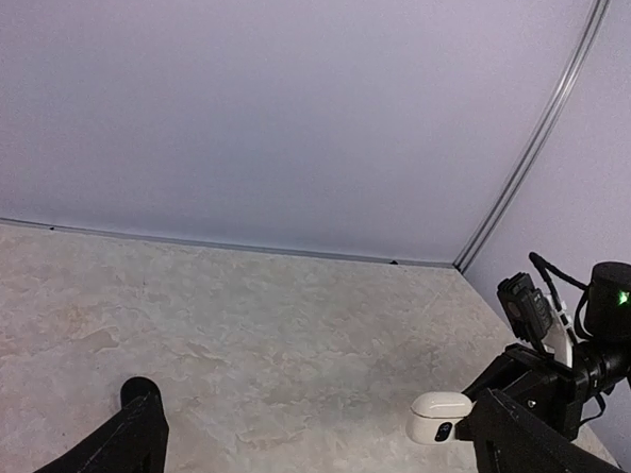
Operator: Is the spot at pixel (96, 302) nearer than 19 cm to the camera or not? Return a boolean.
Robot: False
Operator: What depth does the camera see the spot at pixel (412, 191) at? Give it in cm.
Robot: The depth is 73.3 cm.
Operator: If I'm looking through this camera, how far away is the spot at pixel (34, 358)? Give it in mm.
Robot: That's 291 mm.
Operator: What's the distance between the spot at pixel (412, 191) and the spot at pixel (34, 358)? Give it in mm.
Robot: Around 684 mm, point to point.
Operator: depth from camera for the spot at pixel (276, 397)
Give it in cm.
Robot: It's 39.1 cm away.
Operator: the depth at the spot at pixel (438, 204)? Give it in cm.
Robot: It's 78.7 cm away.
